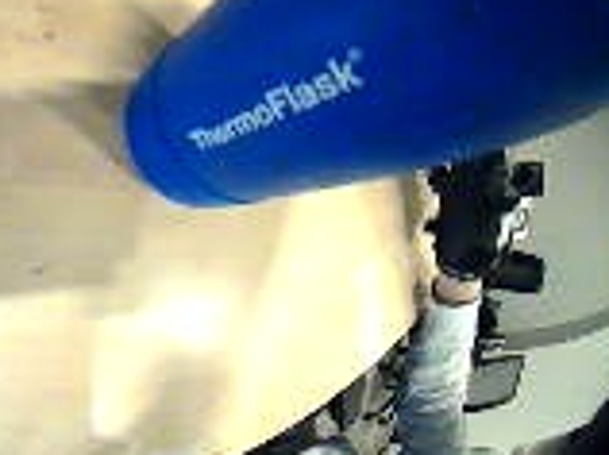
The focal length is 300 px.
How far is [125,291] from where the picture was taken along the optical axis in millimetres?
124

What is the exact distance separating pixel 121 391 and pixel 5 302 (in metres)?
0.070

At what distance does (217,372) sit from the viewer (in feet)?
0.552

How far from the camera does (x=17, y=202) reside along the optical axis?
0.084m

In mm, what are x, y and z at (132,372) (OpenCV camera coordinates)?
(-76, 76, 128)

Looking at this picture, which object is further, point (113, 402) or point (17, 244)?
point (113, 402)

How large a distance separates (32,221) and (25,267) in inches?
0.80

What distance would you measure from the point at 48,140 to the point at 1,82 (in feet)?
0.115

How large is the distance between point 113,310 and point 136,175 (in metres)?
0.066

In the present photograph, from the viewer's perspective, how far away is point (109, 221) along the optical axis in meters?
0.117

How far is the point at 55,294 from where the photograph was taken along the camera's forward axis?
0.100m

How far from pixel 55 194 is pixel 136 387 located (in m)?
0.103

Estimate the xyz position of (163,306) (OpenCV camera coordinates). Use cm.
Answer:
(-6.6, 4.2, 14.0)

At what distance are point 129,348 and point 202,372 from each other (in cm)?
4.7

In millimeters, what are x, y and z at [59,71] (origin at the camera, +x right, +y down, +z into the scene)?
(-107, -67, 91)

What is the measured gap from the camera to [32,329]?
0.092m

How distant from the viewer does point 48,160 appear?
3.65 inches

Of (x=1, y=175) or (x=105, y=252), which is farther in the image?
(x=105, y=252)

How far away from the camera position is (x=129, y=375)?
4.99 inches

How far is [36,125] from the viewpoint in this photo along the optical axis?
87 mm
